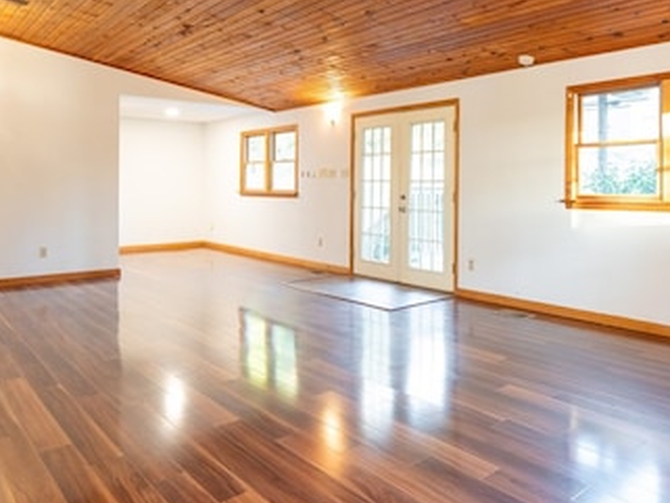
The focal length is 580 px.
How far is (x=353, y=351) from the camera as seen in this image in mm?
4337

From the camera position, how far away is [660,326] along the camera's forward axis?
4282 millimetres

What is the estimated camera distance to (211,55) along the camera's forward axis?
6.78m

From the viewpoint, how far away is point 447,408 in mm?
3200

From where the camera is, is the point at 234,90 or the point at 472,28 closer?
the point at 472,28

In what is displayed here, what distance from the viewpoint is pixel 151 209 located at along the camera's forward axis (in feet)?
35.1

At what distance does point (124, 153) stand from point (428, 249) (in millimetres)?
5981

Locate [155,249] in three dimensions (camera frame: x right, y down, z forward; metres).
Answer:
(-2.84, -0.10, 10.67)

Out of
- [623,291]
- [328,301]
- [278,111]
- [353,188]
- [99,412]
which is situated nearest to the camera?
[99,412]

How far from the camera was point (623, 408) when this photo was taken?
118 inches

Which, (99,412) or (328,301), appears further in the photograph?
(328,301)

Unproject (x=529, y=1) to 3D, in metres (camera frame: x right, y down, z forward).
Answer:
(1.42, -1.84, 3.94)

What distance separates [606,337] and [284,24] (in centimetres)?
389

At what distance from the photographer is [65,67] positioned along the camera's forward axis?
7643 mm

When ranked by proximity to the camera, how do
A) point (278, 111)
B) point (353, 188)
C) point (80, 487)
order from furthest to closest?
point (278, 111) > point (353, 188) > point (80, 487)

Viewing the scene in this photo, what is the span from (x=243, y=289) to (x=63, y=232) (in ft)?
7.94

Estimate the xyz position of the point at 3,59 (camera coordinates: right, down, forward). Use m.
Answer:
(-3.61, -2.21, 7.33)

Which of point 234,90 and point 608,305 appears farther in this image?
point 234,90

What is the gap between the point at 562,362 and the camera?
3.83 metres

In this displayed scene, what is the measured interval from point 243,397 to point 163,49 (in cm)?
468

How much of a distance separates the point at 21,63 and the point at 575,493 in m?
7.48

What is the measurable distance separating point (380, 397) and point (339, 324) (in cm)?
177

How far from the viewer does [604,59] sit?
14.9 feet
